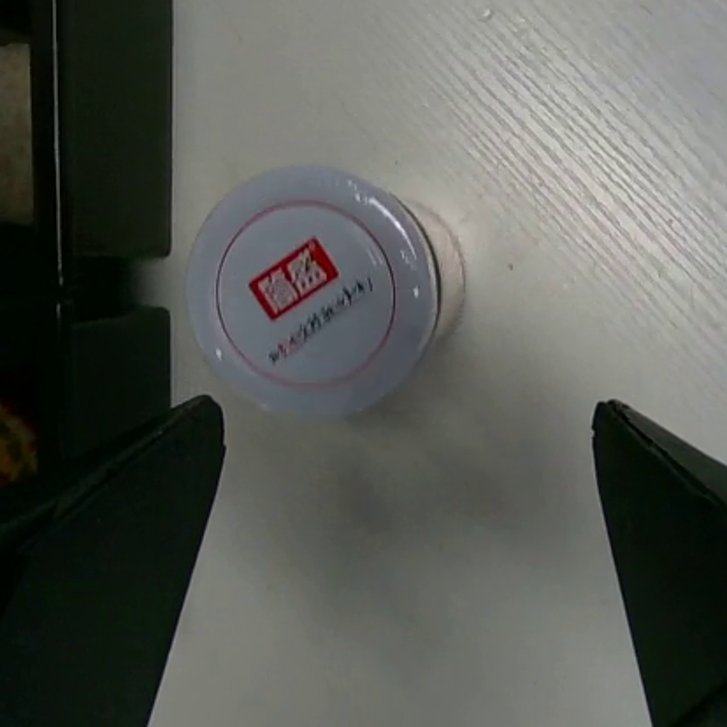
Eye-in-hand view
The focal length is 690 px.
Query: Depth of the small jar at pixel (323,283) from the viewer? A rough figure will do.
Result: ~16cm
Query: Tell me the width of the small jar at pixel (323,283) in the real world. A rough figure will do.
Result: ~6cm
